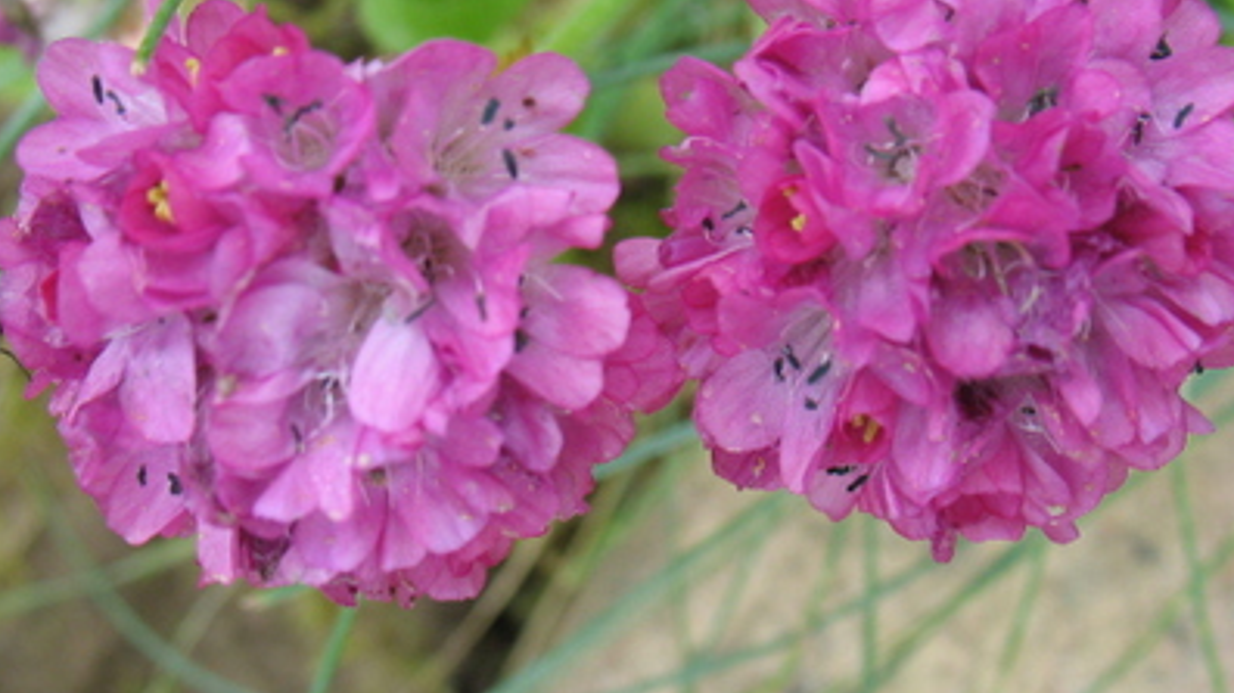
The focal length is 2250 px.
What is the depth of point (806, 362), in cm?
8.5
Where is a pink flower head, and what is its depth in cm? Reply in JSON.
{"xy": [321, 299], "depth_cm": 8.0}
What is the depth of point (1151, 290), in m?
0.081
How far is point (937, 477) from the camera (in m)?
0.081
